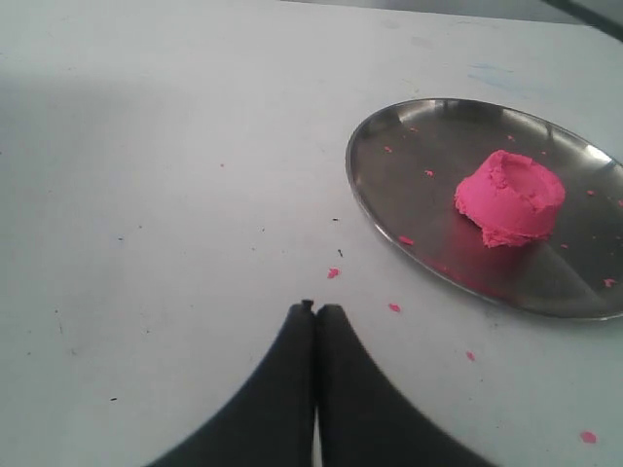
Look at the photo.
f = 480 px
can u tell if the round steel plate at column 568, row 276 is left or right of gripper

Easy: right.

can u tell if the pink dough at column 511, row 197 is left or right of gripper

Easy: right.

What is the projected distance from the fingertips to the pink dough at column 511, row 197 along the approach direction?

The pink dough at column 511, row 197: 21.6 cm.

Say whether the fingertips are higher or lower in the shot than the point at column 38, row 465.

The fingertips are higher in the shot.

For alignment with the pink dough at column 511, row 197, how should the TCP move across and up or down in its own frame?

You'd move 13.8 cm right and 3.6 cm down.

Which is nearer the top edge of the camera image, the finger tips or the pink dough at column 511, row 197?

The pink dough at column 511, row 197 is closer to the top edge than the finger tips.

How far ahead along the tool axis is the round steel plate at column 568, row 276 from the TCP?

Roughly 19.7 cm ahead of the tips.

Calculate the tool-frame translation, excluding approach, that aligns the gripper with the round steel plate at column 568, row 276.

Go 17.6 cm right and 8.7 cm down.

